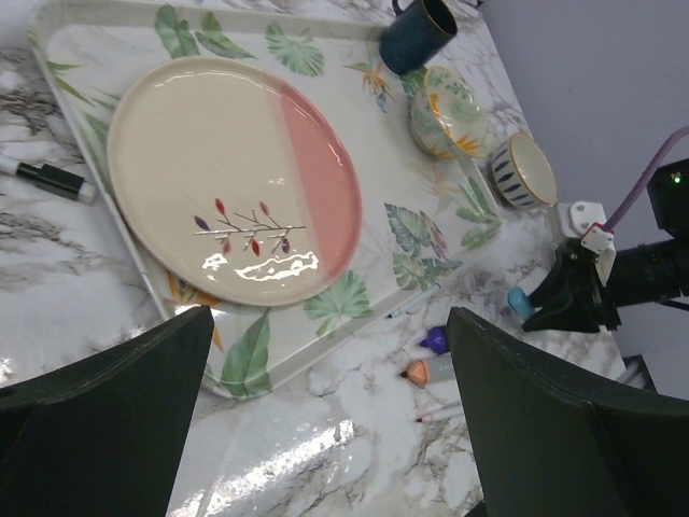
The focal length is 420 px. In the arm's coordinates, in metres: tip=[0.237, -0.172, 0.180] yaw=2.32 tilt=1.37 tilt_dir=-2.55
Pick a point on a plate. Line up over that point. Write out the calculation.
Plate: pixel (235, 185)
Spot straight below the gripper: (180, 381)
Error right in the image ≈ 0.012 m
Error up in the image ≈ 0.146 m
Image right, in the arm's axes = (cos(yaw), sin(yaw)) = (cos(2.32), sin(2.32)) = (-0.681, 0.732)
Image up, in the arm's axes = (-sin(yaw), cos(yaw)) = (-0.732, -0.681)
Move = error right × image right + error up × image up = 0.012 × (-0.681, 0.732) + 0.146 × (-0.732, -0.681) = (-0.115, -0.091) m
Goal = tip + move = (0.237, -0.172) + (-0.115, -0.091) = (0.122, -0.263) m
Distance to move = √((-0.115)² + (-0.091)²) = 0.147 m
Already lined up (within 0.02 m)? 0.147 ≥ 0.02, so no
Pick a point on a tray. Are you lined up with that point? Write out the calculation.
Tray: pixel (429, 209)
Spot straight below the gripper: (180, 381)
Error right in the image ≈ 0.241 m
Error up in the image ≈ 0.215 m
Image right, in the arm's axes = (cos(yaw), sin(yaw)) = (cos(2.32), sin(2.32)) = (-0.681, 0.732)
Image up, in the arm's axes = (-sin(yaw), cos(yaw)) = (-0.732, -0.681)
Move = error right × image right + error up × image up = 0.241 × (-0.681, 0.732) + 0.215 × (-0.732, -0.681) = (-0.322, 0.030) m
Goal = tip + move = (0.237, -0.172) + (-0.322, 0.030) = (-0.085, -0.142) m
Distance to move = √((-0.322)² + 0.030²) = 0.323 m
Lined up (within 0.02 m)? 0.323 ≥ 0.02, so no
